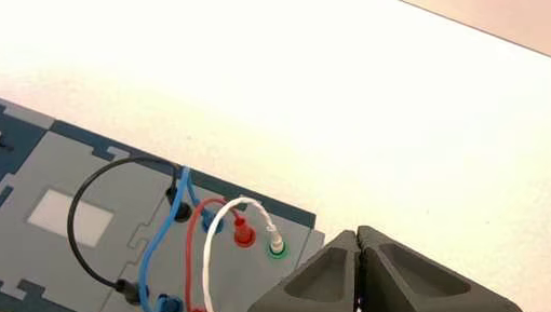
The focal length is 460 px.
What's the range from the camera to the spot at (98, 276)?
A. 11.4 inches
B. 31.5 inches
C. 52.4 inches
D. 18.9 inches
A.
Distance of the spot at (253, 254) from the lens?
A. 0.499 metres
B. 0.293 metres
B.
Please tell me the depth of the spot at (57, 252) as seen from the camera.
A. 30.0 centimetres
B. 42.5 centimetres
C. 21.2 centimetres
A.
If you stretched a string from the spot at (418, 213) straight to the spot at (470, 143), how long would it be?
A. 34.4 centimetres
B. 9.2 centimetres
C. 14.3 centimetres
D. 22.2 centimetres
B.
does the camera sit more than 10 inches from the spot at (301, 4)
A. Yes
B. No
A.
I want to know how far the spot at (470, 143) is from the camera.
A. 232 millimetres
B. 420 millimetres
B.
